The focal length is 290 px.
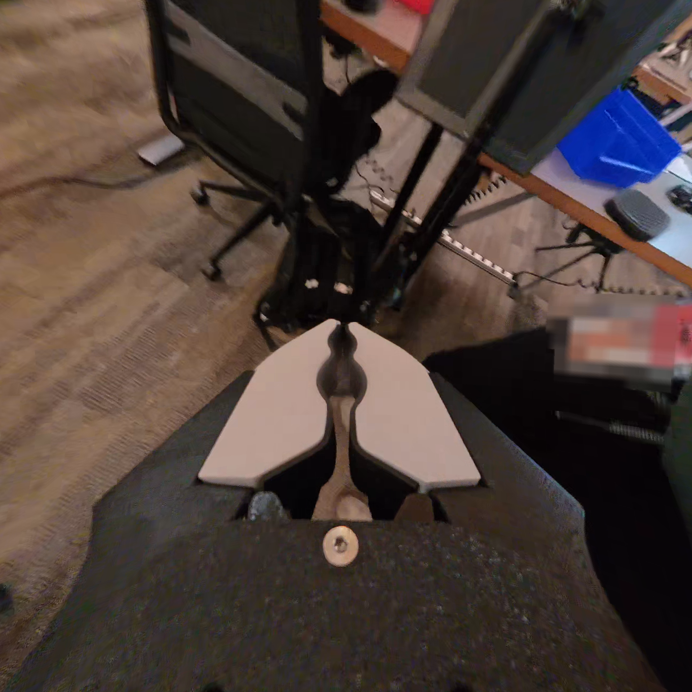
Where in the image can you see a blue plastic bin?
[617, 146]

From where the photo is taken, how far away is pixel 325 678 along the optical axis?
0.04 meters

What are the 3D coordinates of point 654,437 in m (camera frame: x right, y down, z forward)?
(0.216, 0.064, 0.203)

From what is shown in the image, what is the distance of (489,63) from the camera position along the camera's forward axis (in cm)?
36.1

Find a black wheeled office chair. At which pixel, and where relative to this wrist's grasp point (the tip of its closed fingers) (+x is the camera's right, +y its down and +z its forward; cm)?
(228, 101), offset (-28.8, -59.3, 57.2)

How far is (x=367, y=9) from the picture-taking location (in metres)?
0.57

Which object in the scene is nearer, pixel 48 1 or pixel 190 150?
pixel 190 150

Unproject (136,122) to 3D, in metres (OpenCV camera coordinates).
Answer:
(-0.970, -1.037, 1.347)

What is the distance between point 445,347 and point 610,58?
3.315 feet

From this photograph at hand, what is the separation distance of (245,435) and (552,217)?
2588 mm

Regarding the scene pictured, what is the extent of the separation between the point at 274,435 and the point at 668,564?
26.5 cm

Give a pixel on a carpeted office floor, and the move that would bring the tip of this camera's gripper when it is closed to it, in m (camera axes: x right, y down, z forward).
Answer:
[93,299], offset (-0.834, -0.144, 0.818)

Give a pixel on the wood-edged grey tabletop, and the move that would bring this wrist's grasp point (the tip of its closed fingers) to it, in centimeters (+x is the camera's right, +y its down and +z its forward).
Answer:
(670, 239), offset (74.1, -23.3, 51.8)

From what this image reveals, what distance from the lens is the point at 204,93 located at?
2.405 ft

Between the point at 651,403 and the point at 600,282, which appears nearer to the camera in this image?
the point at 651,403

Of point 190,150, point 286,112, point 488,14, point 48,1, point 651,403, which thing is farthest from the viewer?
point 48,1

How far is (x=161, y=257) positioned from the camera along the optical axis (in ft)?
3.58

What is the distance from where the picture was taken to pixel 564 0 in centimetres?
29.0

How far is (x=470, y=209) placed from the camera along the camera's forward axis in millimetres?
1782

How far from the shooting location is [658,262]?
2.118 feet
